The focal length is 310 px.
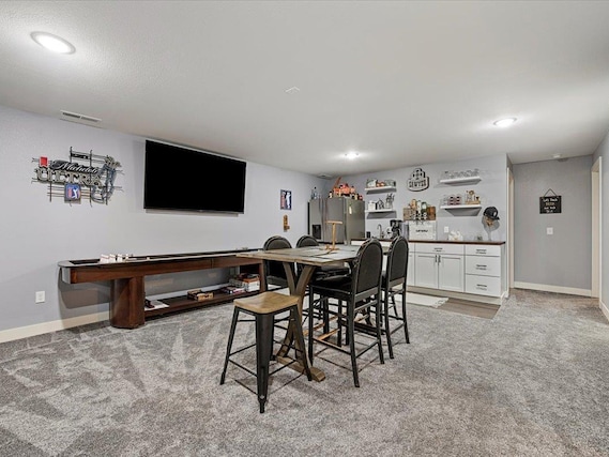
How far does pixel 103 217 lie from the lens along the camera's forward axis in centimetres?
381

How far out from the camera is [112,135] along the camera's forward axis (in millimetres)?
3907

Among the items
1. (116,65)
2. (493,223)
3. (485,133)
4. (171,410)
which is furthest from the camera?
(493,223)

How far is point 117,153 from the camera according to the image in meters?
3.94

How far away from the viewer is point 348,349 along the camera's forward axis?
2805 mm

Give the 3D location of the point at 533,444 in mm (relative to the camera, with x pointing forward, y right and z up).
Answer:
(1608, 1219, -1150)

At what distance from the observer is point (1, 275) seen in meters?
3.12

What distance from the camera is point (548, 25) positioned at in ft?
5.93

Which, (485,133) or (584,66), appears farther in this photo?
(485,133)

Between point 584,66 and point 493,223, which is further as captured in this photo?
point 493,223

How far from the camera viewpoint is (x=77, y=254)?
11.8 ft

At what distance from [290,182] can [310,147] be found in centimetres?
188

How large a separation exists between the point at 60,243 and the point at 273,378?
293cm

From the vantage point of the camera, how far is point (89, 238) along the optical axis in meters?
3.70

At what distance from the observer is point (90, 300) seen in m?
3.69

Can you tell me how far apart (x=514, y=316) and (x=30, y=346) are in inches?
217

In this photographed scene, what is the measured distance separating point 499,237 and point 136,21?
17.8ft

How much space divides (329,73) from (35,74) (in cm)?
234

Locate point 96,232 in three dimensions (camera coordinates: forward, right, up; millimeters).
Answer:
(3759, -2531, -53)

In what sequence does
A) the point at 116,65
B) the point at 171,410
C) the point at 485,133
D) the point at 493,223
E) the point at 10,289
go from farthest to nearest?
1. the point at 493,223
2. the point at 485,133
3. the point at 10,289
4. the point at 116,65
5. the point at 171,410

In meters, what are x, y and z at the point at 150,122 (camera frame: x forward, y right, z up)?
(3.58, -1.79, 1.23)

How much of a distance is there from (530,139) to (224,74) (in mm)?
4089
